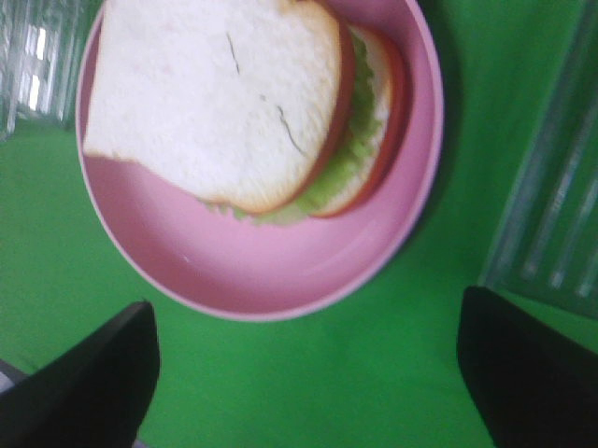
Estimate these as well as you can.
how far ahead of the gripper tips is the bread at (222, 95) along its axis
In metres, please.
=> 0.132
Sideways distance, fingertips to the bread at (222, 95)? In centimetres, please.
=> left 3.5
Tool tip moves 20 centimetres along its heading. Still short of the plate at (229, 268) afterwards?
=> no
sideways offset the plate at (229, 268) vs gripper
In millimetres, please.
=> left 38
